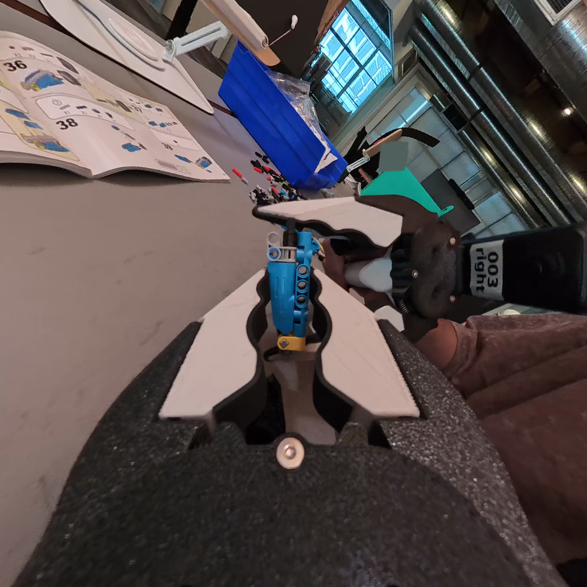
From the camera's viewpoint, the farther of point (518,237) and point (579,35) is point (579,35).
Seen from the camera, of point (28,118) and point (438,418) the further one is point (28,118).
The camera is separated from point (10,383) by 0.100 metres.
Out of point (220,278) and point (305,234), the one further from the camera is point (220,278).
